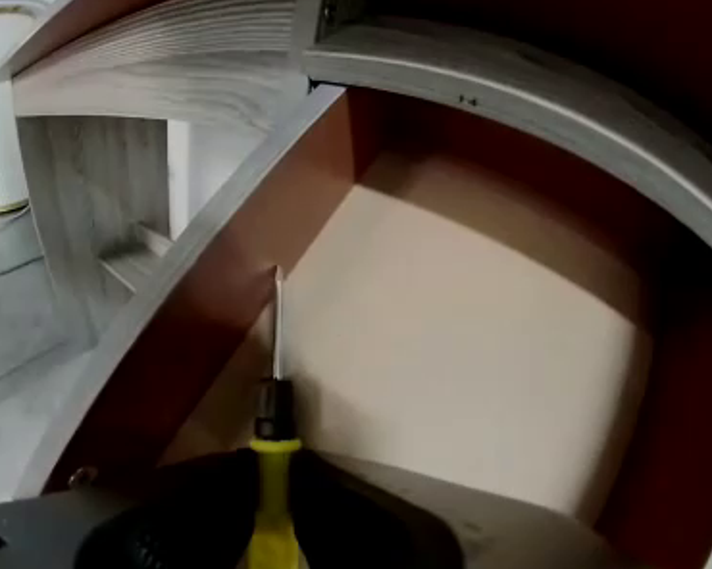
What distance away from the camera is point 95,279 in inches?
20.02

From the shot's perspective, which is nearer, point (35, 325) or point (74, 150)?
point (74, 150)

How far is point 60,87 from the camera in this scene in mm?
160

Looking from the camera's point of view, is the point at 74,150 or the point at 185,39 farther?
the point at 74,150

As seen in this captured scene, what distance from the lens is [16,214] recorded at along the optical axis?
1.807 feet

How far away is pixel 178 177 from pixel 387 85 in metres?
0.744

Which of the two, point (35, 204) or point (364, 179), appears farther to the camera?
point (35, 204)

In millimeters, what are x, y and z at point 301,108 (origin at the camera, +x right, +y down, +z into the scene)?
(-16, -62, 93)

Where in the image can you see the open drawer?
(497, 348)

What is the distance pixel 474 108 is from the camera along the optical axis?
0.081 metres

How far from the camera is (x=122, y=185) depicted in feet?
1.657

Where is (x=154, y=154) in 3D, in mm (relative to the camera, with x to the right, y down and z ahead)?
(-465, -331, 561)

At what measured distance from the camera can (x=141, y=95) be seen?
13.1cm

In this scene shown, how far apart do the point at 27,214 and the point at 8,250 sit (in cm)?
28.6

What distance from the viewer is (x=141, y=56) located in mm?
118

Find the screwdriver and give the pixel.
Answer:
[272,531]

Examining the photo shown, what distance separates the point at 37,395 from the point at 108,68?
78.0 cm

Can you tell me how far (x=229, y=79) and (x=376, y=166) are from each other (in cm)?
8.1

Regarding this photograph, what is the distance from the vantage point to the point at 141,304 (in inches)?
2.50
